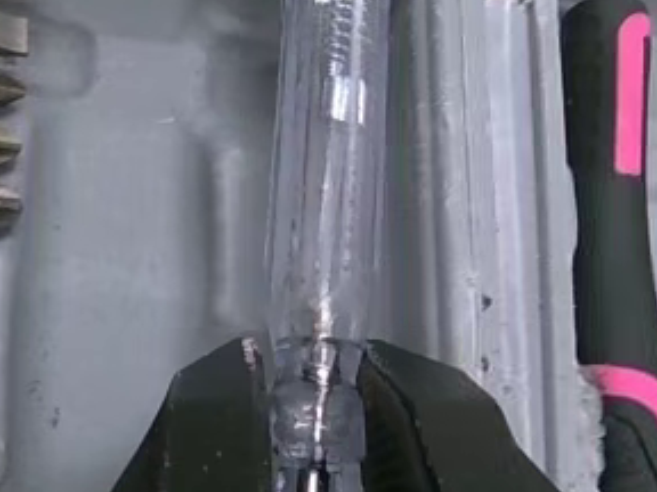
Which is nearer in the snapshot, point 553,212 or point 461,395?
point 461,395

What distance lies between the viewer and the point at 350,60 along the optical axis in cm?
11.1

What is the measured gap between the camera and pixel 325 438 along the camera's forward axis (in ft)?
0.321

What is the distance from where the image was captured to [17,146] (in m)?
0.108

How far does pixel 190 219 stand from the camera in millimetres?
118

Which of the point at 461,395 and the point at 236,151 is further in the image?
the point at 236,151

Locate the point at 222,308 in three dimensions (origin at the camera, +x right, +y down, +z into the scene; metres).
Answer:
(-0.014, 0.008, 0.114)

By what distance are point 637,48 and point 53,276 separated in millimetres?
90

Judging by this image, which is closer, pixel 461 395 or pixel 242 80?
pixel 461 395

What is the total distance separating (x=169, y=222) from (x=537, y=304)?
0.050 metres

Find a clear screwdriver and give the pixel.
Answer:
(327, 133)

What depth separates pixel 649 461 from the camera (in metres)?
0.120

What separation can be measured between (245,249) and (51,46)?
3.8 centimetres

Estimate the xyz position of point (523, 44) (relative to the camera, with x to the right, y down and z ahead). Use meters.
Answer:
(0.027, -0.029, 0.132)

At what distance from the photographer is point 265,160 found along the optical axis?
0.400 ft

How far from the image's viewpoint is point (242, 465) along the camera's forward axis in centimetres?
7.0

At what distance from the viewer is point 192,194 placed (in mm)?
119
